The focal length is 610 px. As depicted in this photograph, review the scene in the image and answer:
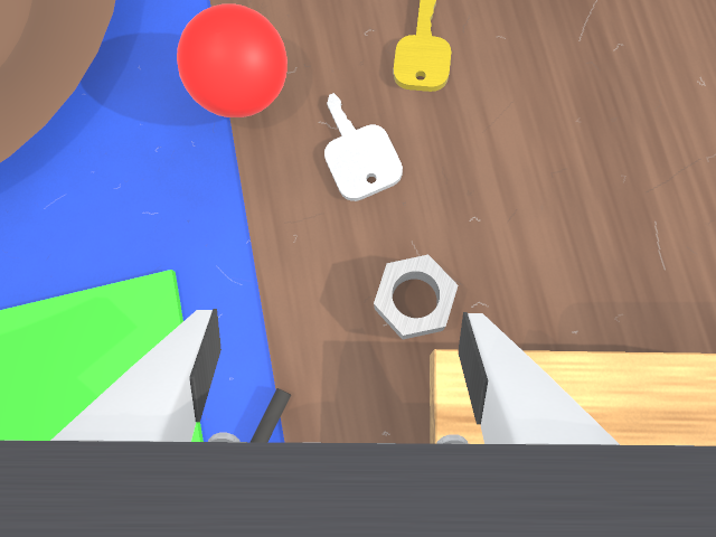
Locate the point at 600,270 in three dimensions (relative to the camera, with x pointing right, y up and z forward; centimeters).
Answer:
(8.8, -0.1, 22.2)

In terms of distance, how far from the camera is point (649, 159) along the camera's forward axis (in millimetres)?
231

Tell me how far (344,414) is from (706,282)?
0.452 ft

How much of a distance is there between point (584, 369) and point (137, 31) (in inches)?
8.58

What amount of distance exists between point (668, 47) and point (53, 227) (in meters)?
0.25

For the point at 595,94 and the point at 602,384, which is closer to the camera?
the point at 602,384

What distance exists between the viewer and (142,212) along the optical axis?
0.24m

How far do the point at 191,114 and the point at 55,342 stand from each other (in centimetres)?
10.2

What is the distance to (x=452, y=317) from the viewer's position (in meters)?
0.22

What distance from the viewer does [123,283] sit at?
228mm

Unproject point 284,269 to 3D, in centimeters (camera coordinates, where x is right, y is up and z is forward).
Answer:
(-2.7, 0.0, 22.9)

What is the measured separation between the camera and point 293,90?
9.64 inches

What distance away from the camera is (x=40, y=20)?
25.1cm

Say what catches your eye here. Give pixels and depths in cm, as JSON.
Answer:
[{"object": "nut", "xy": [425, 274], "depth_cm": 21.4}, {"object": "tile", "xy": [78, 350], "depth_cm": 22.3}, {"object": "ball", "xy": [232, 60], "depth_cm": 20.8}, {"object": "key", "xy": [360, 157], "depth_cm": 23.3}]

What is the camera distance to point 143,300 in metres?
0.23

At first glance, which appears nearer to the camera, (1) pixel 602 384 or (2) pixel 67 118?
(1) pixel 602 384

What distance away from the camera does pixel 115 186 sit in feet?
0.79

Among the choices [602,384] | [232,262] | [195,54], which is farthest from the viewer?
[232,262]
